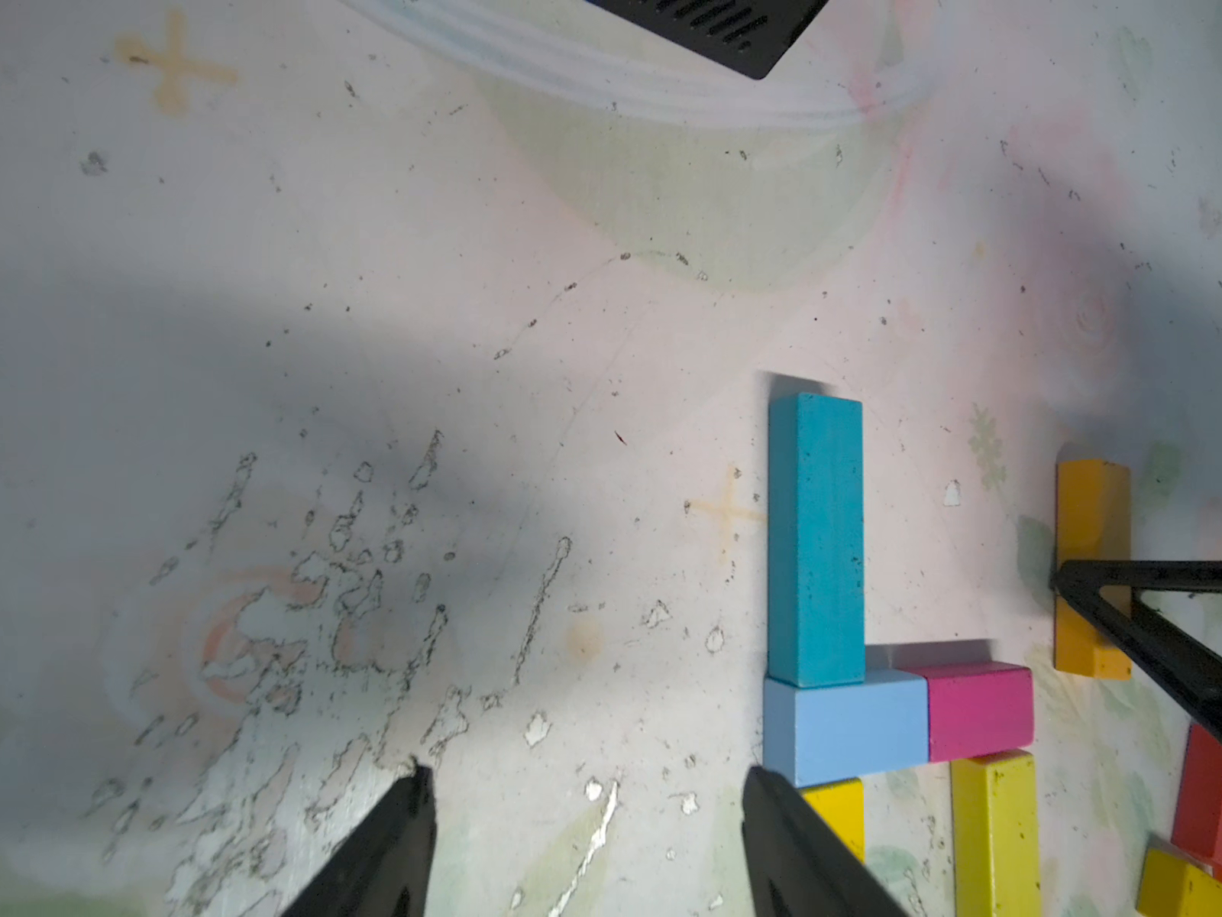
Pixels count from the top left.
The light blue block at pixel <851, 730> measures 2.8cm across.
